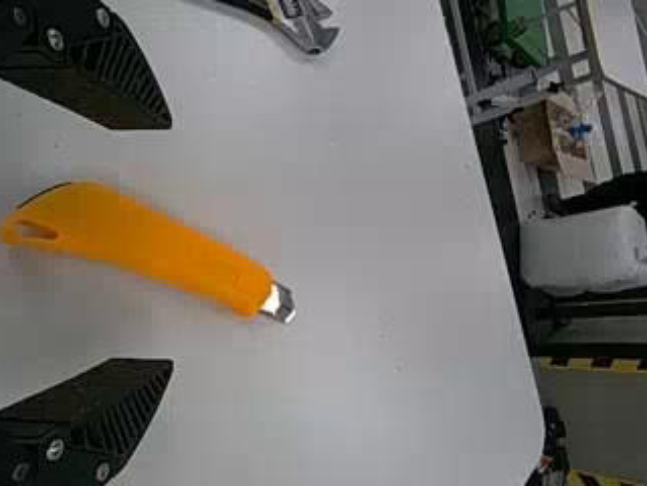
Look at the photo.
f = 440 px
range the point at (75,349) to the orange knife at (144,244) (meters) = 0.053
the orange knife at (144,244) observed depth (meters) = 0.199
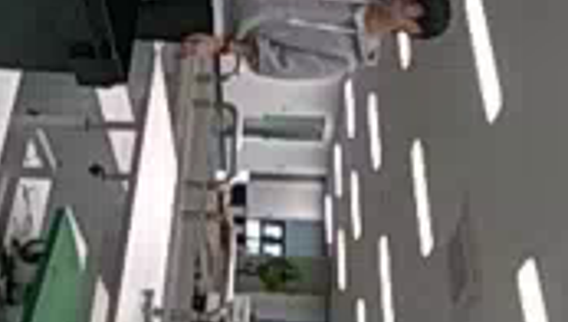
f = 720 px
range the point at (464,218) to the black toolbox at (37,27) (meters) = 6.010
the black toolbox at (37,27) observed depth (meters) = 0.566
